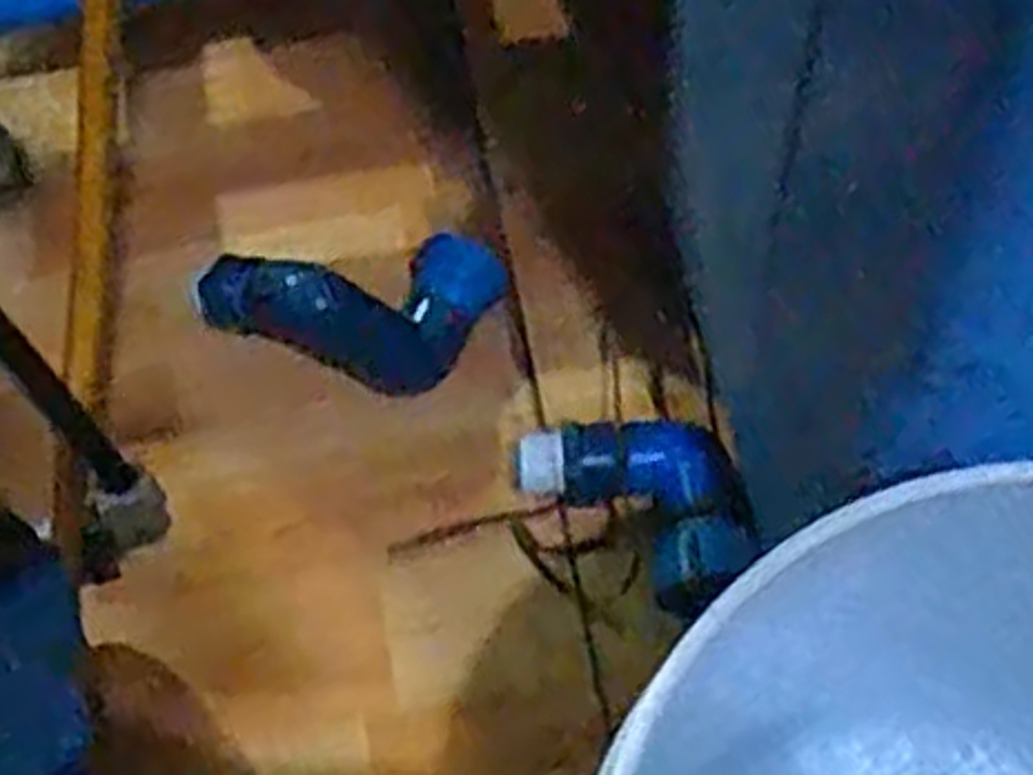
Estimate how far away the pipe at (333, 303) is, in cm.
81.9
